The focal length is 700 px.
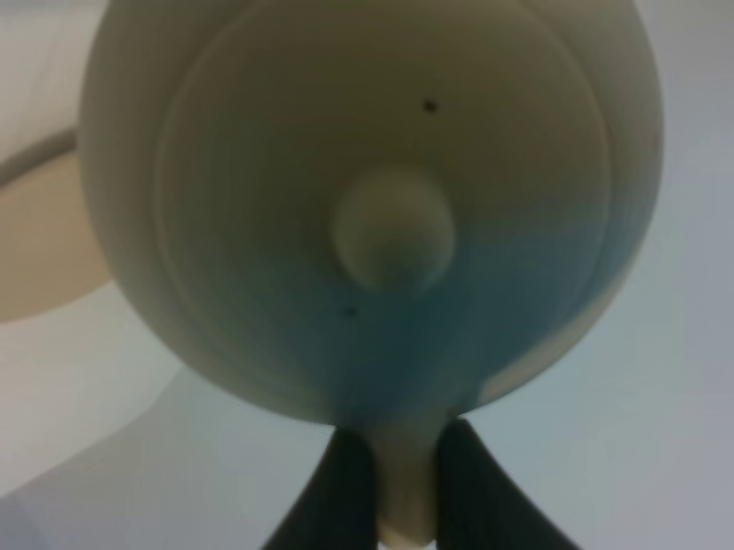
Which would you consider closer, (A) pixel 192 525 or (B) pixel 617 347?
(B) pixel 617 347

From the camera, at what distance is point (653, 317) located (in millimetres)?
386

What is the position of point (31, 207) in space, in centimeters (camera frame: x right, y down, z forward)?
(-10.8, -2.2, 22.5)

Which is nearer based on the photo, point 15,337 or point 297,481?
point 15,337

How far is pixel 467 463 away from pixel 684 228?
11.96 inches

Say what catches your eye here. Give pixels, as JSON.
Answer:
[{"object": "brown teapot", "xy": [367, 195]}]

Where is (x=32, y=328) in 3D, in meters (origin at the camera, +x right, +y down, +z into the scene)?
(-0.158, 0.025, 0.331)

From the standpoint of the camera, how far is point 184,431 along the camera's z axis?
600mm

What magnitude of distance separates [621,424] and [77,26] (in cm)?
36.2

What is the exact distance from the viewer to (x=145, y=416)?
1.961 ft

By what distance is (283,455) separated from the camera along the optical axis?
0.608 meters

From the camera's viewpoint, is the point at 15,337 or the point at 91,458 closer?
the point at 15,337

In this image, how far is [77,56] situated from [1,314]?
0.431 ft

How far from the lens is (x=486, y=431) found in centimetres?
48.2

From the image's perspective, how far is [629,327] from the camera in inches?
15.60

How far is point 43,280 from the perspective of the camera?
27.3 centimetres

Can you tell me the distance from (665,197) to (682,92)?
53mm

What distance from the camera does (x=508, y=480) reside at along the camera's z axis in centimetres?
9.4
